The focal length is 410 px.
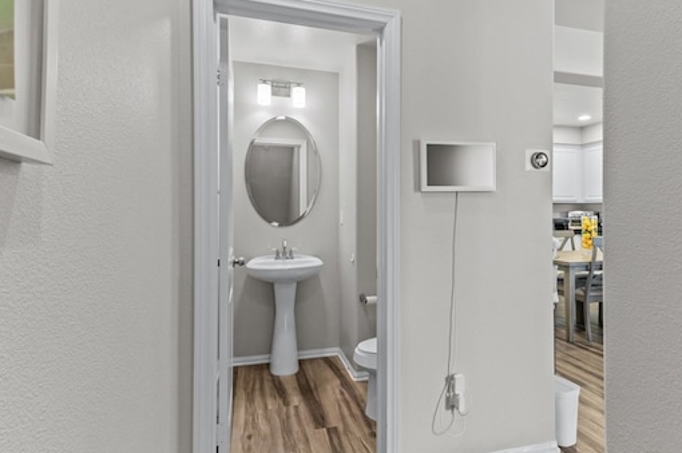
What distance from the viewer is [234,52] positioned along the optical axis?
329cm

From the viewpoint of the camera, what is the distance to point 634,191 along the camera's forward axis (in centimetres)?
73

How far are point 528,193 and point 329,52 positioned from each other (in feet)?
6.69

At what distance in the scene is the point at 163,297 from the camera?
1274 mm

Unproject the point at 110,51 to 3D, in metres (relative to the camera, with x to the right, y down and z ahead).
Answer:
(-0.41, -0.31, 0.74)

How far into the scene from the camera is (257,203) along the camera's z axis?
357cm

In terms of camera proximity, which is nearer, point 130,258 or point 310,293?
point 130,258

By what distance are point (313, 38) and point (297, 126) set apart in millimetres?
816

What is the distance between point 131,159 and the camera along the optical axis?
0.89 metres

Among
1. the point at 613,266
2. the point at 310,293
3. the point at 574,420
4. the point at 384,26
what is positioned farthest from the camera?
the point at 310,293

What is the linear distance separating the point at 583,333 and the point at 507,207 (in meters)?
3.09

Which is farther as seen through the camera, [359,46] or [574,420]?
[359,46]

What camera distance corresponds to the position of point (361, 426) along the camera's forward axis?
244 centimetres

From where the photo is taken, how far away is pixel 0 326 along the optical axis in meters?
0.39

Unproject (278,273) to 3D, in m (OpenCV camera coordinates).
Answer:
(-0.46, 0.35, 3.12)

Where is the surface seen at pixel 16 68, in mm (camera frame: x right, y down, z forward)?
(-300, -147, 394)

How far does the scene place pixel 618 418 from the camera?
79cm

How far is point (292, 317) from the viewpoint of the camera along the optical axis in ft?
11.1

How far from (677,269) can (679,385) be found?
19 centimetres

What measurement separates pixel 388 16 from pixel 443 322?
1.43 meters

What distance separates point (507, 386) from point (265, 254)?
223 centimetres

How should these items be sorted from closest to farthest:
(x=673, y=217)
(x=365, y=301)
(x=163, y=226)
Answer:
(x=673, y=217) → (x=163, y=226) → (x=365, y=301)

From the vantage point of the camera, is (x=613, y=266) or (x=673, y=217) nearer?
(x=673, y=217)
